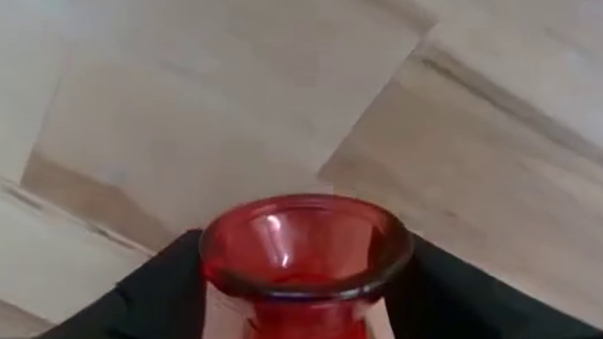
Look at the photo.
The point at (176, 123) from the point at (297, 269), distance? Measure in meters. about 0.044 meters
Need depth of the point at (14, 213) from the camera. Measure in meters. about 0.116 meters
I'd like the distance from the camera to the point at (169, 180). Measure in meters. about 0.113 meters
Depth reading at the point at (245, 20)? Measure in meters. about 0.095 meters
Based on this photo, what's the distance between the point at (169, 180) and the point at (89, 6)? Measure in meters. about 0.044 meters
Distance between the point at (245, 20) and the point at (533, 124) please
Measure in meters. about 0.068 meters
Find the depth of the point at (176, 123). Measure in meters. about 0.105 meters
